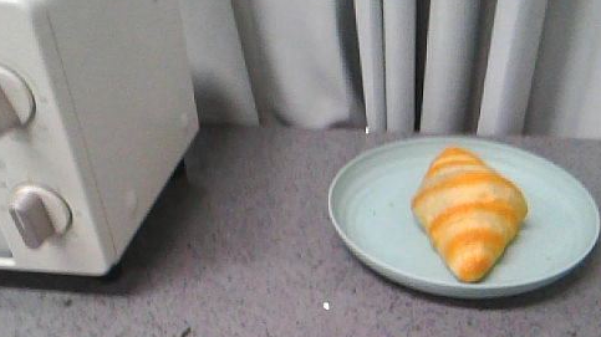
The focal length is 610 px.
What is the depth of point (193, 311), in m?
0.415
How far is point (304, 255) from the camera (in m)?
0.462
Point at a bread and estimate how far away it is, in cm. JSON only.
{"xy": [470, 210], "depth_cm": 43.4}
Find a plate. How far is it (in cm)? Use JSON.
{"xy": [371, 192], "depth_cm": 51.9}
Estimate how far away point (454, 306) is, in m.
0.416
